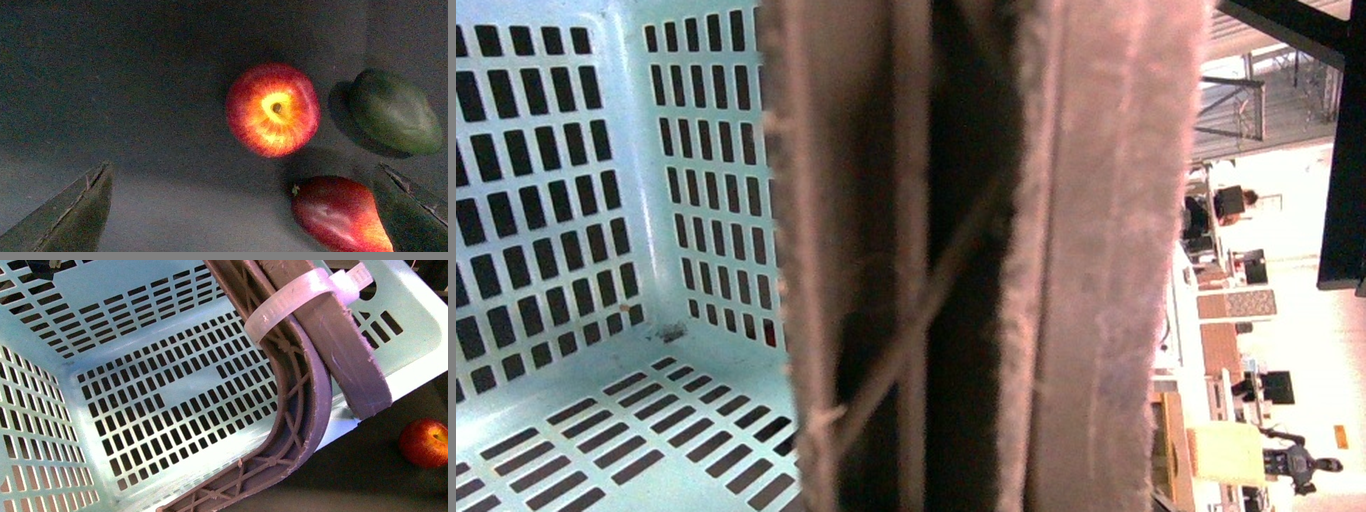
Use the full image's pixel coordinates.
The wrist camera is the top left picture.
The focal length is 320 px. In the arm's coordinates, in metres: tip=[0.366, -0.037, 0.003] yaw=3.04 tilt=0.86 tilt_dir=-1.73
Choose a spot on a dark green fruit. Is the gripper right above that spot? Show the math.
Dark green fruit: pixel (395, 110)
Spot straight below the gripper: (206, 198)
Gap right in the image: about 0.163 m
Gap up in the image: about 0.074 m
Image right, in the arm's axes = (cos(yaw), sin(yaw)) = (cos(3.04), sin(3.04)) = (-0.995, 0.101)
Image up, in the arm's axes = (-sin(yaw), cos(yaw)) = (-0.101, -0.995)
Move = gap right * image right + gap up * image up = 0.163 * (-0.995, 0.101) + 0.074 * (-0.101, -0.995) = (-0.170, -0.057) m
New position = tip + move = (0.366, -0.037) + (-0.170, -0.057) = (0.196, -0.094) m
Length of the move = sqrt((-0.170)^2 + (-0.057)^2) = 0.179 m
Lined up (within 0.02 m)? 0.179 >= 0.02, so no
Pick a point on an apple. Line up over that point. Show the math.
Apple: pixel (272, 110)
Spot straight below the gripper: (206, 198)
Gap right in the image: about 0.049 m
Gap up in the image: about 0.067 m
Image right, in the arm's axes = (cos(yaw), sin(yaw)) = (cos(3.04), sin(3.04)) = (-0.995, 0.101)
Image up, in the arm's axes = (-sin(yaw), cos(yaw)) = (-0.101, -0.995)
Move = gap right * image right + gap up * image up = 0.049 * (-0.995, 0.101) + 0.067 * (-0.101, -0.995) = (-0.056, -0.062) m
New position = tip + move = (0.366, -0.037) + (-0.056, -0.062) = (0.310, -0.099) m
Length of the move = sqrt((-0.056)^2 + (-0.062)^2) = 0.084 m
Lined up before the move (within 0.02 m)? 0.084 >= 0.02, so no
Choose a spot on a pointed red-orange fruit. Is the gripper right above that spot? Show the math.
Pointed red-orange fruit: pixel (342, 224)
Spot straight below the gripper: (206, 198)
Gap right in the image: about 0.106 m
Gap up in the image: about -0.020 m
Image right, in the arm's axes = (cos(yaw), sin(yaw)) = (cos(3.04), sin(3.04)) = (-0.995, 0.101)
Image up, in the arm's axes = (-sin(yaw), cos(yaw)) = (-0.101, -0.995)
Move = gap right * image right + gap up * image up = 0.106 * (-0.995, 0.101) + (-0.020) * (-0.101, -0.995) = (-0.103, 0.031) m
New position = tip + move = (0.366, -0.037) + (-0.103, 0.031) = (0.263, -0.006) m
Length of the move = sqrt((-0.103)^2 + 0.031^2) = 0.108 m
Lined up (within 0.02 m)? 0.108 >= 0.02, so no
